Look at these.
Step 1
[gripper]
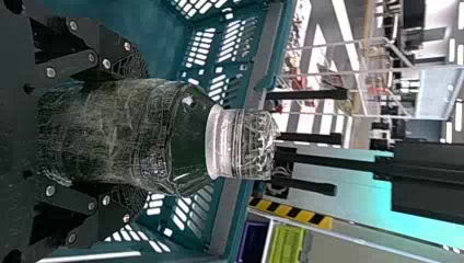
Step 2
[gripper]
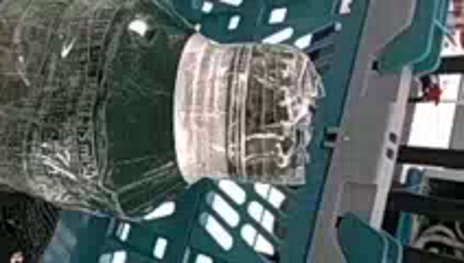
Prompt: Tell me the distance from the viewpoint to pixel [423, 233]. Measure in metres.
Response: Around 1.97 metres

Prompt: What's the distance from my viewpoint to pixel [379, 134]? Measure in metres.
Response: Around 0.23 metres

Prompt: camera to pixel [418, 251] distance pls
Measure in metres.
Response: Around 1.45 metres

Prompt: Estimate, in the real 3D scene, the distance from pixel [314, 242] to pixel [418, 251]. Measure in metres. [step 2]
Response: Around 1.35 metres

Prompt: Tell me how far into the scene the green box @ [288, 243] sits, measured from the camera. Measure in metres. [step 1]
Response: Around 1.60 metres

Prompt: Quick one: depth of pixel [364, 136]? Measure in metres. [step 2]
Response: Around 0.24 metres

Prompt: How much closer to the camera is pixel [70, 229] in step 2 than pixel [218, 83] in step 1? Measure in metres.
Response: 0.06 metres

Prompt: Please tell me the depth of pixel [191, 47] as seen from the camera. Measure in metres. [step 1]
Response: Around 0.51 metres

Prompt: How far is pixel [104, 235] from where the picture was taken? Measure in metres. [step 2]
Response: Around 0.38 metres

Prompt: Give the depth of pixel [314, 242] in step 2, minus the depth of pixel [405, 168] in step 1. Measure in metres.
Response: -0.75 metres

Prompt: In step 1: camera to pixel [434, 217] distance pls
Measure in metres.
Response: Around 1.01 metres

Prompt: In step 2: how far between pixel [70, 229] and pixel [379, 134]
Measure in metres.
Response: Around 0.25 metres

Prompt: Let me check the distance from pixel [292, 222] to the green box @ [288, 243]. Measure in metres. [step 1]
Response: Around 0.14 metres

